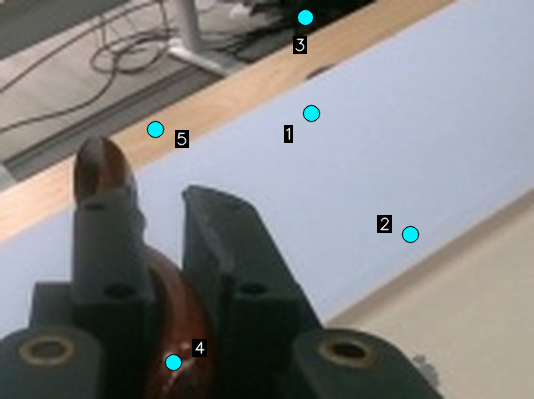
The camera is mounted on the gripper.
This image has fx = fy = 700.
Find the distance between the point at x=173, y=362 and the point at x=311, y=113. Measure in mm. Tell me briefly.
Close to 489 millimeters.

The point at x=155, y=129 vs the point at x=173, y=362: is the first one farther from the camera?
yes

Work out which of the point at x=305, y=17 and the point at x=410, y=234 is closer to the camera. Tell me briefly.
The point at x=410, y=234 is closer.

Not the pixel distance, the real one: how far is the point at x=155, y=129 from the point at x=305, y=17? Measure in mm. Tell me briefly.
Somewhere around 1698 millimeters.

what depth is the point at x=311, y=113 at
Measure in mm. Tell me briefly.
It's about 565 millimeters away.

